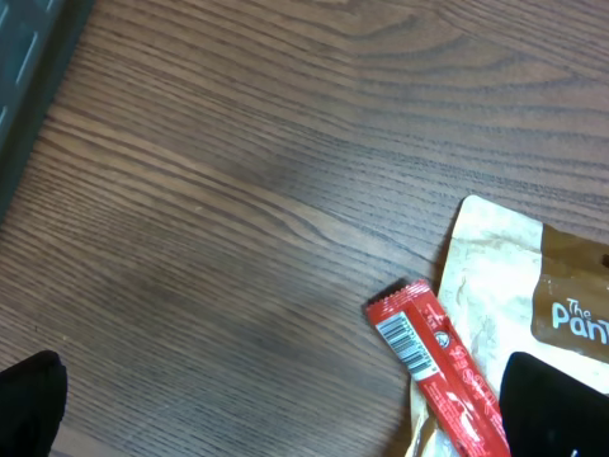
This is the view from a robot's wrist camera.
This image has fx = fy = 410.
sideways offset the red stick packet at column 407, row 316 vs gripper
65 millimetres right or so.
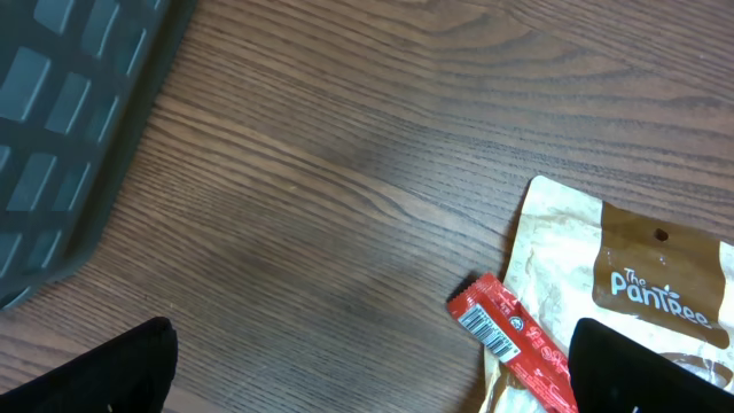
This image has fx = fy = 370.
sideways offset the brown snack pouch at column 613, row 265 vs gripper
136 millimetres right or so.
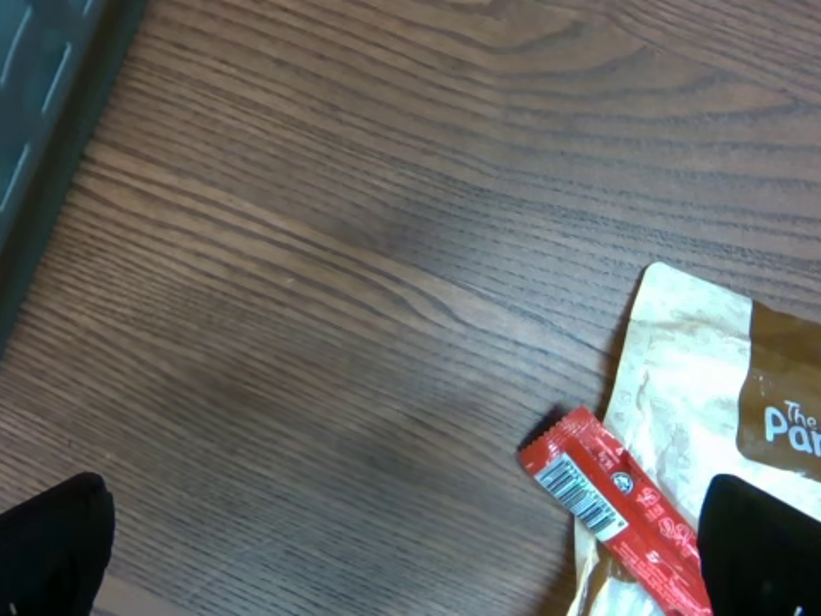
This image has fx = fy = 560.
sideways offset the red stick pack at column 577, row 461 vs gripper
67 millimetres right or so.
